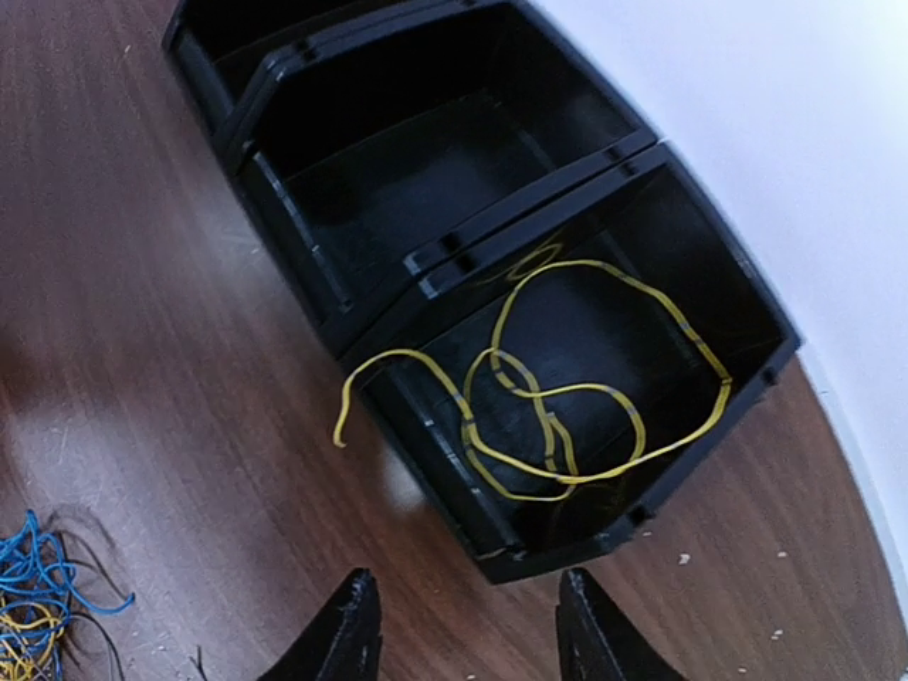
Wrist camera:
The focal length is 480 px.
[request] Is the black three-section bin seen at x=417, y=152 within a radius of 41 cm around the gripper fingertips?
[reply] yep
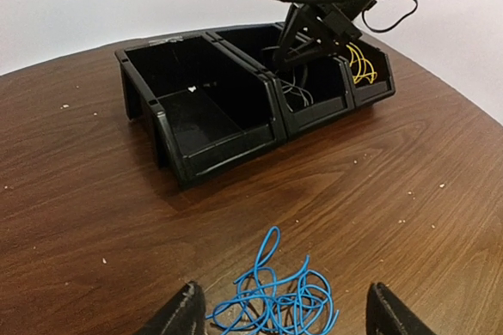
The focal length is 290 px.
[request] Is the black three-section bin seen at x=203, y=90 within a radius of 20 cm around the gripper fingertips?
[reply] nope
